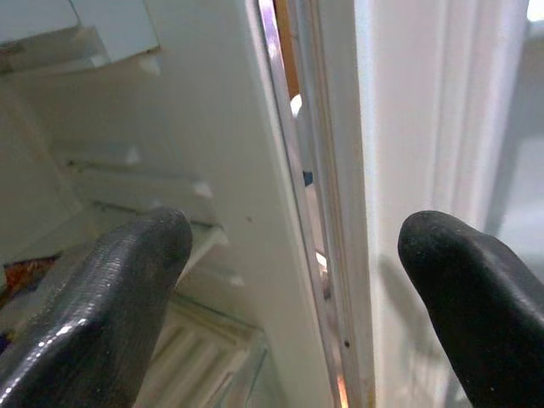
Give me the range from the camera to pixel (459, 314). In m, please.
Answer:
0.075 meters
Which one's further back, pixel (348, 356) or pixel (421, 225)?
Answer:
pixel (348, 356)
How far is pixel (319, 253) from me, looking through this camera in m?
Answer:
0.325 meters
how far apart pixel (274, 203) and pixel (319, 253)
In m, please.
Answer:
0.067 meters
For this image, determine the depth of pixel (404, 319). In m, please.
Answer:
0.299 meters
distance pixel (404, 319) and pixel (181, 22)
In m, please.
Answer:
0.291 meters
